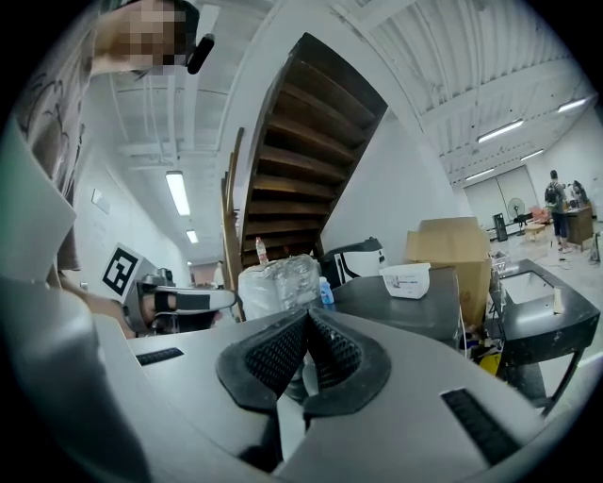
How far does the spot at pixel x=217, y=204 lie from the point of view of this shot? 2.49 meters
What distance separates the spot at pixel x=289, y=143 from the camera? 1.14 meters
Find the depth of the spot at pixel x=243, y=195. 1.23 meters
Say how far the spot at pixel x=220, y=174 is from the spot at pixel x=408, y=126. 2.35 meters
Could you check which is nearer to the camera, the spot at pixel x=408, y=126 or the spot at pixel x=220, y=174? the spot at pixel x=408, y=126
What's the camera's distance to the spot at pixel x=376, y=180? 1.51 meters
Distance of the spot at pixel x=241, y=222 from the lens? 1.39 meters
